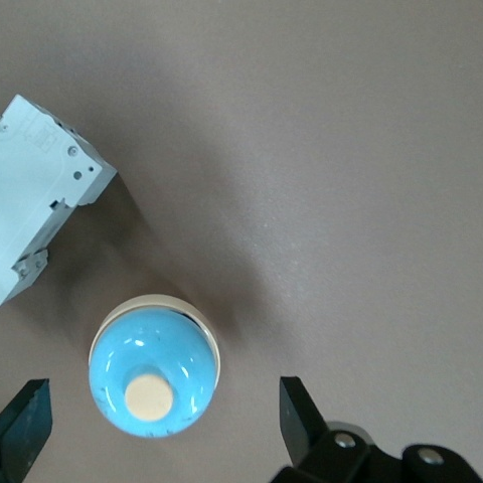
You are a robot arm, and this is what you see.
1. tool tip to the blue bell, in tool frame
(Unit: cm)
0.4 left; 0.5 up; 0.4 back
